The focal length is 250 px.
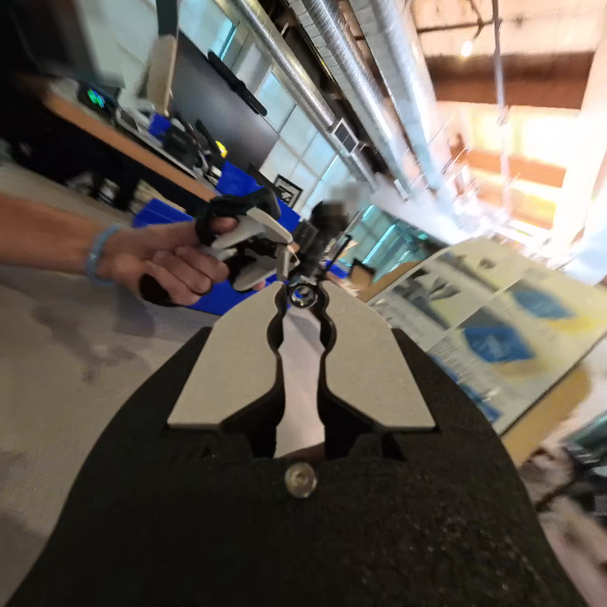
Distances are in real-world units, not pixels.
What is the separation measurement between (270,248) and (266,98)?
551.0cm

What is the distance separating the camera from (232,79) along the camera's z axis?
3.071 m

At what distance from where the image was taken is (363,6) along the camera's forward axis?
2285 mm

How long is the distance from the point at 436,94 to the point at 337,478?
453.3cm

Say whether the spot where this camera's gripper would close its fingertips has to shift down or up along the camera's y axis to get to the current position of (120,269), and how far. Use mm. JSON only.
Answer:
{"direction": "up", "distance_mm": 24}

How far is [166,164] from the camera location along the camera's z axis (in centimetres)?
62.9

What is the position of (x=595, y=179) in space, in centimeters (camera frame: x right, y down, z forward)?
(276.5, -117.5, 241.2)

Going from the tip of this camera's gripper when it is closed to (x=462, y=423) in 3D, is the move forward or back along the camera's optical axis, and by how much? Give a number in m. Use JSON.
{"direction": "back", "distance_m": 0.080}

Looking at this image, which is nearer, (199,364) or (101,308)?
(199,364)

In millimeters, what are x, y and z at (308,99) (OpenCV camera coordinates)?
(77, -3446, 4293)

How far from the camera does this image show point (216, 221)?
23.9 centimetres

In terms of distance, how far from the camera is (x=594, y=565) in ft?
8.524

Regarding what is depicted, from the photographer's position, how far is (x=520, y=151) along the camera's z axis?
3484 mm

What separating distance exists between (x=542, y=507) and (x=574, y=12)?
3.483m

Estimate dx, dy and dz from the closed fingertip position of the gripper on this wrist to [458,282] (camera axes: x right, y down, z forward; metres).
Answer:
(0.299, -0.030, 0.347)

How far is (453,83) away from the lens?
3.139 m

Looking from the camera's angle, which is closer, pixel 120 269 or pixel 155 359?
pixel 120 269

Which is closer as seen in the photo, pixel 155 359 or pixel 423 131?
pixel 155 359

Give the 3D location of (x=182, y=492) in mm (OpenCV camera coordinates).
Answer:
(-22, 35, 47)

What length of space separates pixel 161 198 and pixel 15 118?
1.808 meters

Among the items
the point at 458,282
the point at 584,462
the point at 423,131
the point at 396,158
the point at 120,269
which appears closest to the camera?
the point at 120,269

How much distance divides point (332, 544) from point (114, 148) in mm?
794

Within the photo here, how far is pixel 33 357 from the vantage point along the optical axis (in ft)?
0.723

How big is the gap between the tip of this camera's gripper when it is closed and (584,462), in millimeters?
1880

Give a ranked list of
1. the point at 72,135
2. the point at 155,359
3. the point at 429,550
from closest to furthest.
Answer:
the point at 429,550 < the point at 155,359 < the point at 72,135

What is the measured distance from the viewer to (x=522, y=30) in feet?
7.583

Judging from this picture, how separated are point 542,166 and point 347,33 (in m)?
3.006
